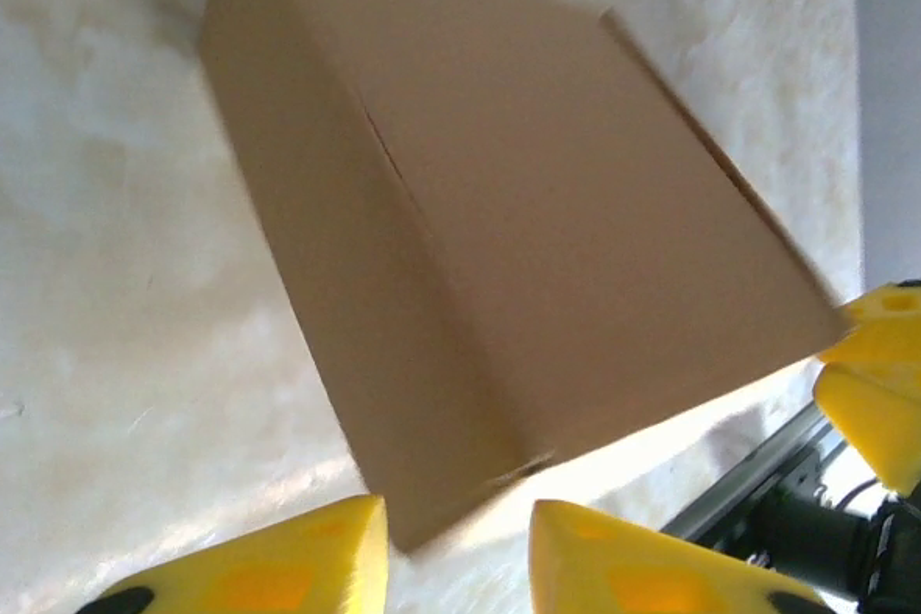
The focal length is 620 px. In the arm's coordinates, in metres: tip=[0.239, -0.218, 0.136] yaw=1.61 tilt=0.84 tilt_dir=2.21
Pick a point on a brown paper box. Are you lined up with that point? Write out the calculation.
Brown paper box: pixel (511, 237)
Spot straight below the gripper: (182, 412)
Offset right in the picture ≈ 0.030 m
Offset up in the picture ≈ 0.047 m
Picture right, in the arm's axes = (cos(yaw), sin(yaw)) = (cos(1.61), sin(1.61)) = (-0.039, 0.999)
Picture up, in the arm's axes = (-sin(yaw), cos(yaw)) = (-0.999, -0.039)
Move = offset right × picture right + offset up × picture up = 0.030 × (-0.039, 0.999) + 0.047 × (-0.999, -0.039) = (-0.048, 0.028) m
Target = tip + move = (0.239, -0.218) + (-0.048, 0.028) = (0.191, -0.190) m
Distance to move = √((-0.048)² + 0.028²) = 0.056 m
Lined up (within 0.02 m)? 0.056 ≥ 0.02, so no
